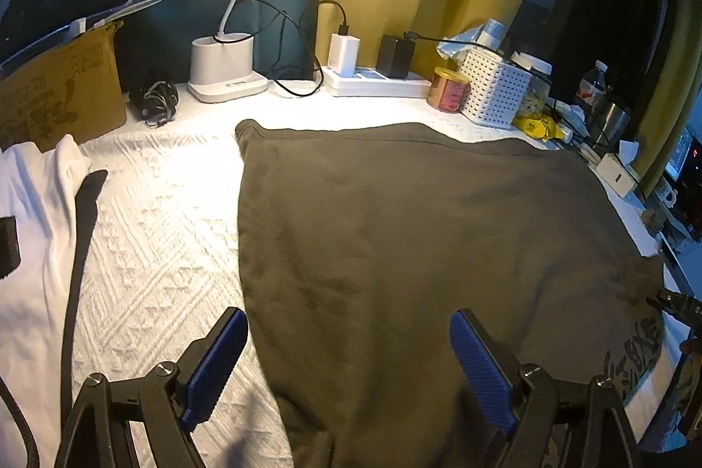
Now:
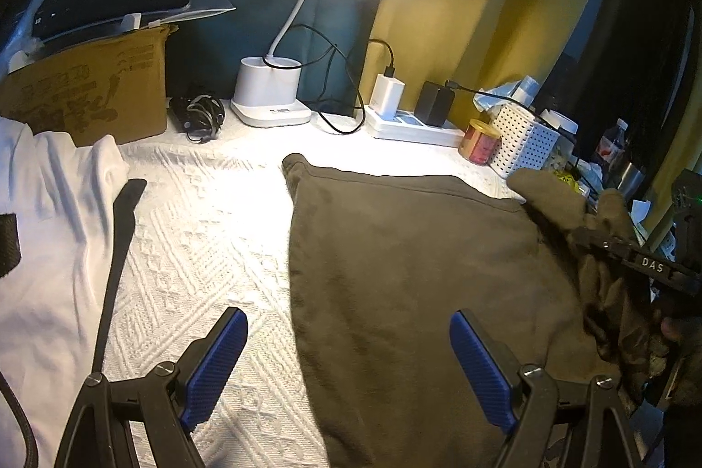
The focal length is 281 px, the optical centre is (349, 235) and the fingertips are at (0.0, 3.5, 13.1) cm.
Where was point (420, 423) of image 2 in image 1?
[381, 381]
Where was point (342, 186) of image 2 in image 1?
[296, 144]
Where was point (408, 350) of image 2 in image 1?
[363, 298]
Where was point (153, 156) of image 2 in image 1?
[113, 147]
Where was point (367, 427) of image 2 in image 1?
[320, 386]
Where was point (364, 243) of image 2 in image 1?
[315, 194]
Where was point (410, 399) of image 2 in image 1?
[367, 354]
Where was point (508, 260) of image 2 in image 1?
[482, 202]
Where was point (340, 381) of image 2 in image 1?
[289, 338]
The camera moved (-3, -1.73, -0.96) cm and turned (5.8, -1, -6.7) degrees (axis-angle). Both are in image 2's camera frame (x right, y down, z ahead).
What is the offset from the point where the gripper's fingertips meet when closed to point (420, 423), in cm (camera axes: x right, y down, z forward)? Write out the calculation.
Same point in image 1: (381, 381)
Lens distortion: too large to triangulate
Depth ≈ 12.3 cm
Right of the camera ≈ 3.8 cm
Down from the camera ≈ 10.1 cm
Offset = (right, down, depth) − fingertips = (3.8, 10.1, 12.3) − (0.0, 3.5, 13.1) = (3.8, 6.6, -0.8) cm
Between the fingers? no
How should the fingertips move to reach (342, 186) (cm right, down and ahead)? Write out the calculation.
Same point in image 1: (296, 144)
Lens distortion: too large to triangulate
Depth ≈ 25.9 cm
Right of the camera = (x − centre x) × depth ÷ focal length = (342 − 349) × 25.9 ÷ 281 = -0.6 cm
Down from the camera = (y − centre y) × depth ÷ focal length = (186 − 235) × 25.9 ÷ 281 = -4.5 cm
Offset = (right, down, depth) − fingertips = (-0.6, -4.5, 25.9) − (0.0, 3.5, 13.1) = (-0.6, -8.0, 12.8) cm
Between the fingers? no
